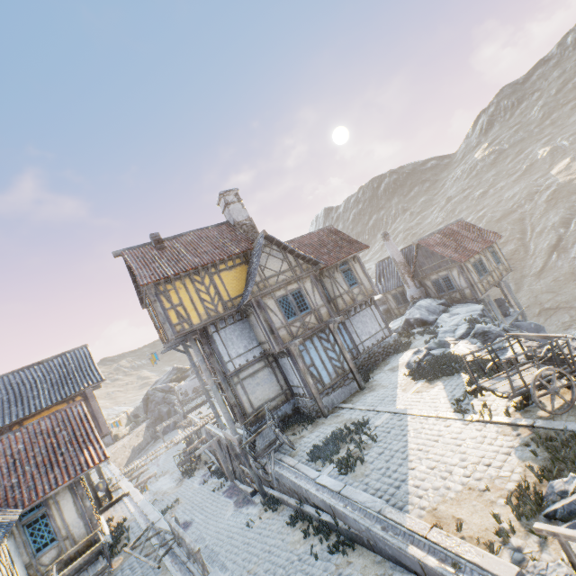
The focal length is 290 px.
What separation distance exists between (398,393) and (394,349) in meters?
6.25

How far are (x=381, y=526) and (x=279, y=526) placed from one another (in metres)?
6.35

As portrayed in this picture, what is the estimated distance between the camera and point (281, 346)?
14812 millimetres

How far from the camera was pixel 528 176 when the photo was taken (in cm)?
6075

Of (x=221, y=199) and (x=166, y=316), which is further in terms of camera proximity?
(x=221, y=199)

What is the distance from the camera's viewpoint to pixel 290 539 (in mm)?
9961

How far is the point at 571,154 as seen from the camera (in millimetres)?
54594

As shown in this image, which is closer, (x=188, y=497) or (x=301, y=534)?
(x=301, y=534)

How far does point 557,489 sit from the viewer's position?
5457mm

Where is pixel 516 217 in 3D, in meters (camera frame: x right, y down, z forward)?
(40.95, -12.68, 51.69)

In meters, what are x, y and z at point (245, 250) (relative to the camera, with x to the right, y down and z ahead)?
(-2.53, -2.21, 17.06)

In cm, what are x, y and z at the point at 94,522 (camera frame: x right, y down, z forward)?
(-836, 1011, 1241)

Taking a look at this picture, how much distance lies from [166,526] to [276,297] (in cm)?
1068

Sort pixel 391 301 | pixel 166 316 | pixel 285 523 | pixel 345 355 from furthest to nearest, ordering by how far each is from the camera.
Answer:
pixel 391 301 > pixel 345 355 > pixel 166 316 > pixel 285 523

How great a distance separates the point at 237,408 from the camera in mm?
15414

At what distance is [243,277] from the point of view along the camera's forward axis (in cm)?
1698

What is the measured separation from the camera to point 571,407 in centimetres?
739

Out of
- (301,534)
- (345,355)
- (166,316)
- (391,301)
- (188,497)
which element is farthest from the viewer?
(391,301)

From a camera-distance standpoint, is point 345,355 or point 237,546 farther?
point 345,355

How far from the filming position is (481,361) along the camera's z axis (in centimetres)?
1177

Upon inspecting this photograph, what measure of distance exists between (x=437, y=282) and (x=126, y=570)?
25.1 metres

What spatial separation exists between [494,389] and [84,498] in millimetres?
16556

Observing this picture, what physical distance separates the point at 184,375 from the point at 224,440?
4560 cm
